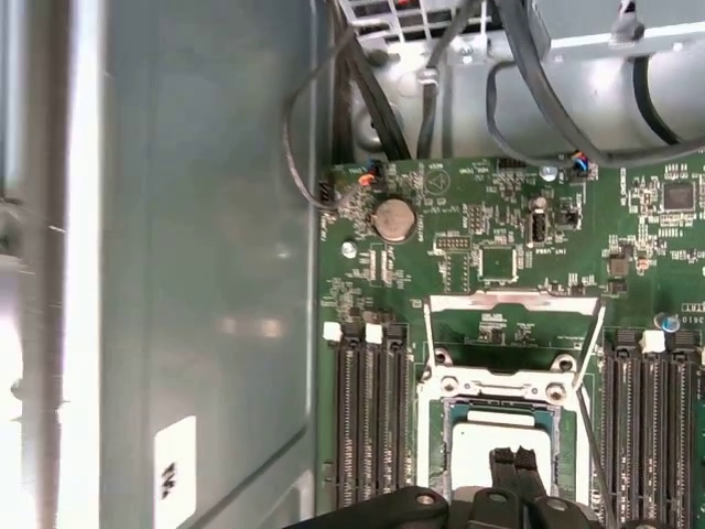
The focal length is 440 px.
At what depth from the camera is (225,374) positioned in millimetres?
146

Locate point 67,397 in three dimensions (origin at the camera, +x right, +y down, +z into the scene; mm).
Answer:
(-63, 27, 96)

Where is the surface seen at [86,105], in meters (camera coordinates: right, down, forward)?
(-0.058, -0.037, 0.095)

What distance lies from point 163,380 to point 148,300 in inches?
0.91

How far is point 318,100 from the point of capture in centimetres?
21.8

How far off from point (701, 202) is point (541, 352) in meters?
0.091

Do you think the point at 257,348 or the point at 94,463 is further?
the point at 257,348

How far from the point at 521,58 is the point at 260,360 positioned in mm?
139

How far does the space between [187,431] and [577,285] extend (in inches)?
6.61

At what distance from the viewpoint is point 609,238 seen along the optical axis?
0.190 meters

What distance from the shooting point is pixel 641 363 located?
0.184 metres

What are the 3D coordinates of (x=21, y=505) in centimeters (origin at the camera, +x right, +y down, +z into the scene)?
(-7.3, 5.1, 9.6)

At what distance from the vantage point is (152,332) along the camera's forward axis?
11.5 cm

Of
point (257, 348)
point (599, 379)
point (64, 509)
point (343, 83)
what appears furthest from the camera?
point (343, 83)

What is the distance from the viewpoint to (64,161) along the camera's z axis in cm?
9.4

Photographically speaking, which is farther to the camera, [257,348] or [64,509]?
[257,348]

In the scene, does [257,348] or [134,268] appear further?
[257,348]

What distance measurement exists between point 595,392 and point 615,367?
0.014m

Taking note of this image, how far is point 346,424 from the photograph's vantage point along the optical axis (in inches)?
8.51

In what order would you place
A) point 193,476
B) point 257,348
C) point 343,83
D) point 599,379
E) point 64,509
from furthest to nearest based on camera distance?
point 343,83, point 599,379, point 257,348, point 193,476, point 64,509

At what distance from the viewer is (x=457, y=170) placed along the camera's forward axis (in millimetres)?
206

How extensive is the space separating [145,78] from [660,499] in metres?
0.247

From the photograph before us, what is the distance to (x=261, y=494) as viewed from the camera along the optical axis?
17.0 cm
